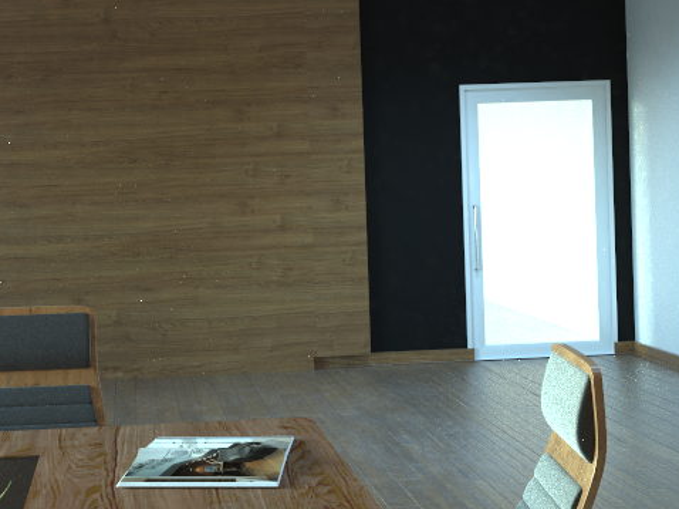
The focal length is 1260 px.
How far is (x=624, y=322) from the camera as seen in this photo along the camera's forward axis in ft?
33.8

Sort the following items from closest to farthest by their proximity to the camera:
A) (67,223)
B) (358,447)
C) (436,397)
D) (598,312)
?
(358,447) < (436,397) < (67,223) < (598,312)

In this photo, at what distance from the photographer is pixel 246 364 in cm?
969

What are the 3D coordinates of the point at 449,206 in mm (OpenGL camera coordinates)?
(852, 376, -10019)

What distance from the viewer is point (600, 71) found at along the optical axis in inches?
400

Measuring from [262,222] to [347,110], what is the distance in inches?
42.8

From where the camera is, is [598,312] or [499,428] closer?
[499,428]

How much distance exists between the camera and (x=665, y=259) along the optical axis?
9692mm

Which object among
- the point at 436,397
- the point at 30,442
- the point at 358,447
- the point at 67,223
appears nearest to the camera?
the point at 30,442

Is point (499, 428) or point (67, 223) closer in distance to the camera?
point (499, 428)

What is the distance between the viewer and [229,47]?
9553 millimetres

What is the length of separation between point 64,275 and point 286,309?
1.72 metres

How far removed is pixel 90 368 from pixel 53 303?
18.0 feet

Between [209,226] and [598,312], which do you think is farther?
[598,312]

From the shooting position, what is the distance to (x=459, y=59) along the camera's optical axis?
9.96m

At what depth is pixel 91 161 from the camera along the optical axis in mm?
9421

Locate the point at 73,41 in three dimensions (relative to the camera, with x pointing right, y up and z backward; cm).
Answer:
(-201, 161, -935)

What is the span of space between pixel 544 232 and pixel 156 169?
122 inches

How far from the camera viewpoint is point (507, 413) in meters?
7.99

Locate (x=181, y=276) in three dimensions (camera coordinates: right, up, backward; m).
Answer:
(-1.21, -0.17, -9.59)

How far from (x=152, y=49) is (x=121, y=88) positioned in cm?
39

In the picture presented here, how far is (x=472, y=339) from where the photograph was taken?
33.2ft

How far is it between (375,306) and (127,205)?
210cm
